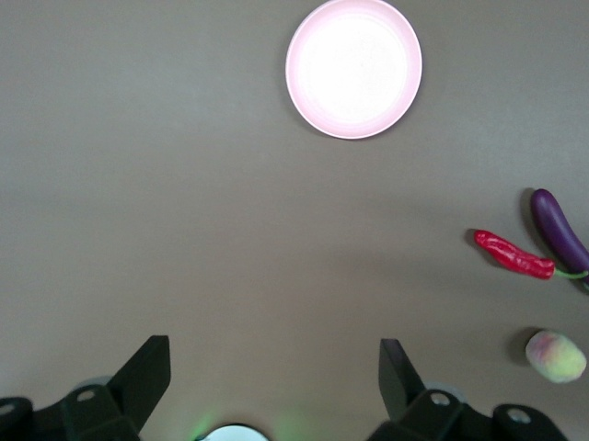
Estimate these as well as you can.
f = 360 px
Pixel (146, 179) — depth? Answer: 0.598 m
Pixel (60, 204): more than 1 m from the lens or not? Answer: No
how far away is pixel (332, 262) from pixel (146, 179) Answer: 0.344 m
Tell me the distance from the viewpoint to pixel (332, 262). Answer: 0.611 m
In this picture, how far from the camera is pixel (527, 368)? Answer: 0.631 m
How far does pixel (59, 52) lie from the point of view of this shot? Answer: 0.563 m
How far back from the lens is pixel (256, 110)? Answer: 0.565 m
Please report the distance between the lens and pixel (140, 131). Answer: 0.582 m
